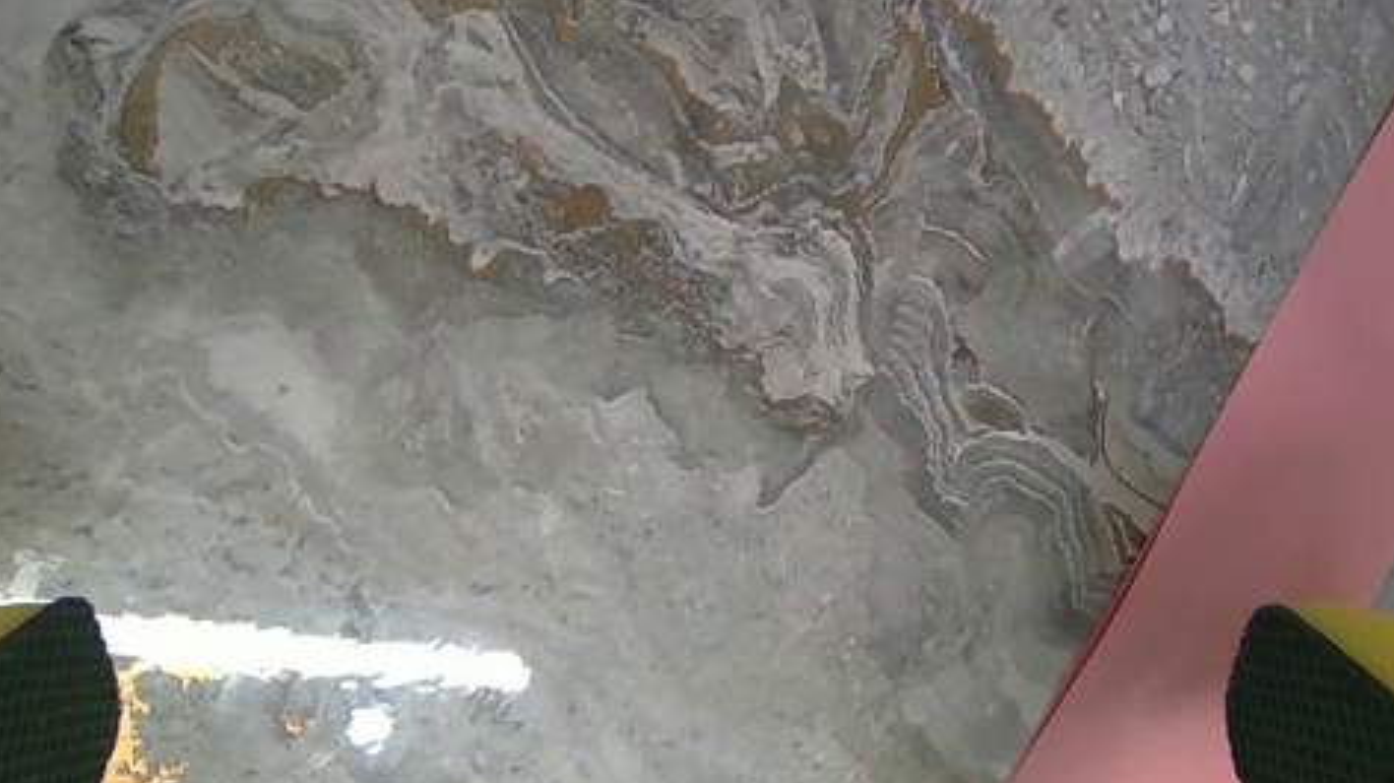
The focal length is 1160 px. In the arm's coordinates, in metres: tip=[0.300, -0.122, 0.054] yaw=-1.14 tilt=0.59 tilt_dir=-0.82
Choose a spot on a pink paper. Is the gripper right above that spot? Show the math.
Pink paper: at (1357, 400)
Where the gripper would land: (462, 466)
Gap right in the image ≈ 0.191 m
Gap up in the image ≈ -0.038 m, after correcting for the viewing angle (in raw pixels, the point is above the landing spot)
Image right, in the arm's axes = (cos(yaw), sin(yaw)) = (cos(-1.14), sin(-1.14)) = (0.418, -0.909)
Image up, in the arm's axes = (-sin(yaw), cos(yaw)) = (0.909, 0.418)
Move = gap right × image right + gap up × image up = 0.191 × (0.418, -0.909) + (-0.038) × (0.909, 0.418) = (0.045, -0.190) m
Target = tip + move = (0.300, -0.122) + (0.045, -0.190) = (0.345, -0.312) m
Length of the move = √(0.045² + (-0.190)²) = 0.195 m
Lined up (within 0.02 m)? 0.195 ≥ 0.02, so no
